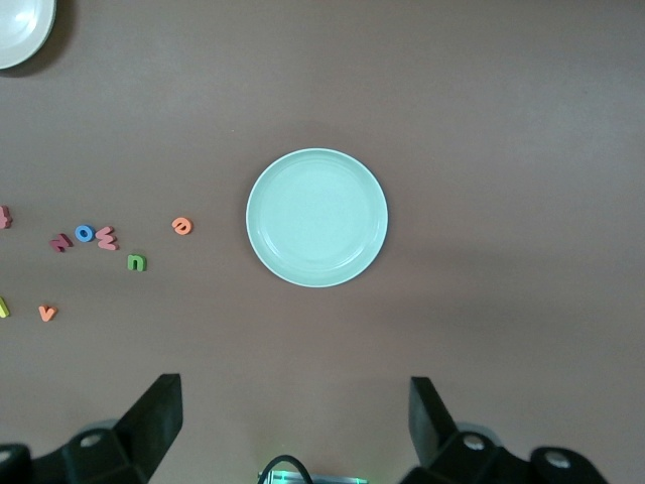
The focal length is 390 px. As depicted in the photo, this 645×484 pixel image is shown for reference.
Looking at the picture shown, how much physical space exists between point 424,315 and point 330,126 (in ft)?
1.048

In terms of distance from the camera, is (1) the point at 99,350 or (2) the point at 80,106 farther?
(1) the point at 99,350

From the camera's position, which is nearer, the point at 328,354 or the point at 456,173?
the point at 456,173

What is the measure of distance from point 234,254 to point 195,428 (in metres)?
0.319

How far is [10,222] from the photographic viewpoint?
57.5cm

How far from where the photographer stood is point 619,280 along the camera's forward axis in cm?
59.6

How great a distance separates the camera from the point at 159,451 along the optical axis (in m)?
0.128

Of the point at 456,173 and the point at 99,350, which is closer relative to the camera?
the point at 456,173

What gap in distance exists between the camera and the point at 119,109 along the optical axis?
1.761ft

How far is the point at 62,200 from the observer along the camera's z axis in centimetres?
56.7

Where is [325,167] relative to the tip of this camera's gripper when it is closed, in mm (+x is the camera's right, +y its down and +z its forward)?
(11, -166, 384)

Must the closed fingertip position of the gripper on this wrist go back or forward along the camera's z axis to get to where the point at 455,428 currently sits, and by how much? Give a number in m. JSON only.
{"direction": "back", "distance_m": 0.050}

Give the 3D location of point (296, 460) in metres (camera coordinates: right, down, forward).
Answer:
(-0.049, 0.374, 0.669)

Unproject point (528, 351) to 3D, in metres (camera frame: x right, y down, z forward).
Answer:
(0.328, 0.174, 0.623)

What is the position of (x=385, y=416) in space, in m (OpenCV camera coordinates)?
(0.102, 0.292, 0.653)

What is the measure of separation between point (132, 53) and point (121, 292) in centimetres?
34.7

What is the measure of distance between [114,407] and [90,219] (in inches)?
12.72

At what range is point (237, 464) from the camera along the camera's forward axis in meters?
0.679

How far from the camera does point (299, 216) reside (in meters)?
0.568

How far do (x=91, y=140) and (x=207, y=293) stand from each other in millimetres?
274

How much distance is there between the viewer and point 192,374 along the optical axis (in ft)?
2.089

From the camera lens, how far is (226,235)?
58.1cm

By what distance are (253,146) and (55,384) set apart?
1.693 ft

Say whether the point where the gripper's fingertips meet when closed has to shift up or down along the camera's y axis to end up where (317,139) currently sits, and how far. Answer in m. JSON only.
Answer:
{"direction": "up", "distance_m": 0.205}

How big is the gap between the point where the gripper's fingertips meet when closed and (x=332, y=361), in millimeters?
484
